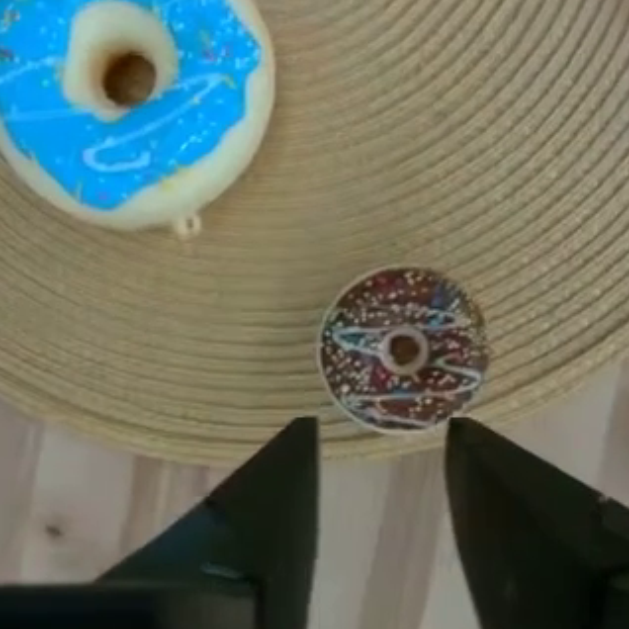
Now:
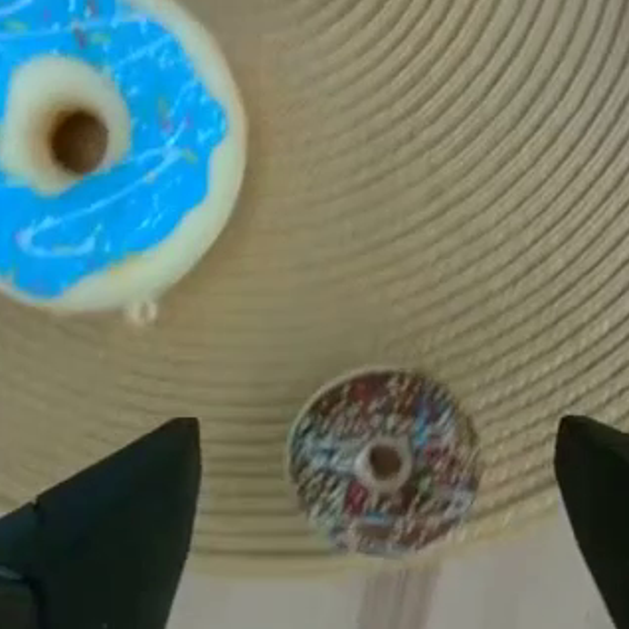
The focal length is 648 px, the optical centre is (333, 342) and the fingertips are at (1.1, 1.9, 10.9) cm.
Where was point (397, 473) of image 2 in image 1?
[415, 358]
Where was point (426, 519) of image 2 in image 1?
[442, 392]
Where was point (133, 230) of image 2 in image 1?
[182, 146]
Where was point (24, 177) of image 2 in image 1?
[87, 105]
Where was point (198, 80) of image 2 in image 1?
[235, 14]
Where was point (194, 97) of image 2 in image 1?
[232, 30]
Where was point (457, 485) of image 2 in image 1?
[469, 363]
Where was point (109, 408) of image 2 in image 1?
[161, 316]
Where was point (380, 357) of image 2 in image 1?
[397, 259]
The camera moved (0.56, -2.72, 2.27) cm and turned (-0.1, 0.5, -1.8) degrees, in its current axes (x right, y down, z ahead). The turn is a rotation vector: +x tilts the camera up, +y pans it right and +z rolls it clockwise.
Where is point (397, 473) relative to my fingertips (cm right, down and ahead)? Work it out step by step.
Match in image 1: (415, 358)
Lens distortion: small
With the camera's turn undone = (415, 358) rotated by (0.1, -0.5, 1.8) degrees = (409, 359)
Parallax in y = 359 − 473 = -114 px
Pixels from centre = 359 − 342 = 17 px
Depth = (focal length × move down − pixels from centre × move ahead) / parallax = (648 × (-2.72) − 17 × 2.27) / (-114) = (-1762.56 − 38.59) / (-114) = -1801.15 / (-114) = 15.8 cm
Right of the camera = (x − centre x) × depth / focal length = (397 − 333) × 15.8 / 648 = 1.6 cm
Down from the camera = (y − centre y) × depth / focal length = (473 − 342) × 15.8 / 648 = 3.2 cm
From the fingertips = (right, down, depth) − fingertips = (1.6, 3.2, 15.8) − (1.1, 1.9, 10.9) = (0.5, 1.3, 4.9) cm
Would closing now pinch that exact spot? no
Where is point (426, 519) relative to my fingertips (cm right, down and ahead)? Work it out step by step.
Match in image 1: (442, 392)
Lens distortion: small
With the camera's turn undone = (442, 392) rotated by (0.1, -0.5, 1.8) degrees = (435, 394)
Parallax in y = 394 − 519 = -125 px
Pixels from centre = 394 − 342 = 52 px
Depth = (focal length × move down − pixels from centre × move ahead) / parallax = (648 × (-2.72) − 52 × 2.27) / (-125) = (-1762.56 − 118.04) / (-125) = -1880.6 / (-125) = 15.0 cm
Right of the camera = (x − centre x) × depth / focal length = (426 − 333) × 15.0 / 648 = 2.2 cm
Down from the camera = (y − centre y) × depth / focal length = (519 − 342) × 15.0 / 648 = 4.1 cm
From the fingertips = (right, down, depth) − fingertips = (2.2, 4.1, 15.0) − (1.1, 1.9, 10.9) = (1.1, 2.2, 4.1) cm
Would closing now pinch that exact spot? no
